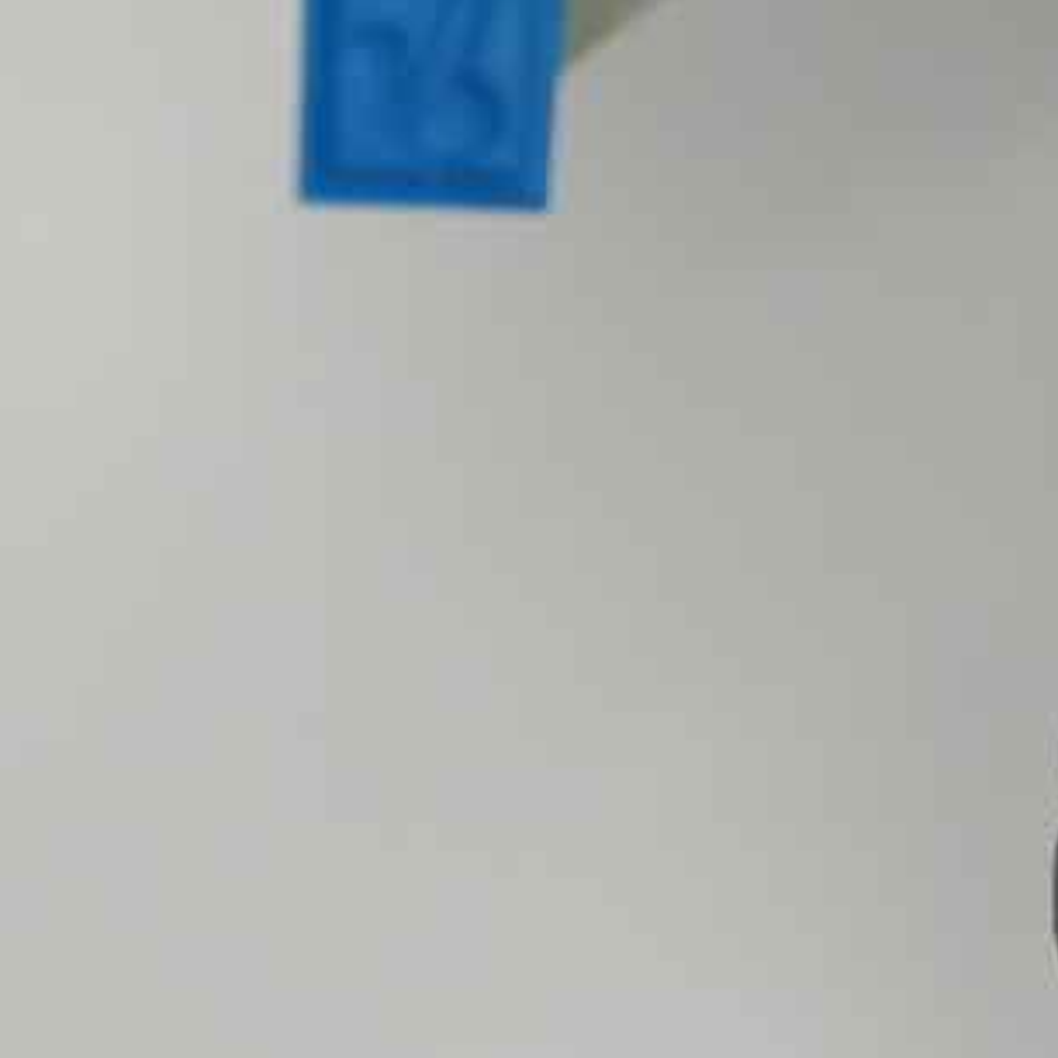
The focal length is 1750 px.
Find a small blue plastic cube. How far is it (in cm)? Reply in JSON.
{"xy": [430, 19], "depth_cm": 35.6}
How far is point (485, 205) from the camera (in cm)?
36.5
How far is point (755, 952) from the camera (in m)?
0.543
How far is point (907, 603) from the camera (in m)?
0.508
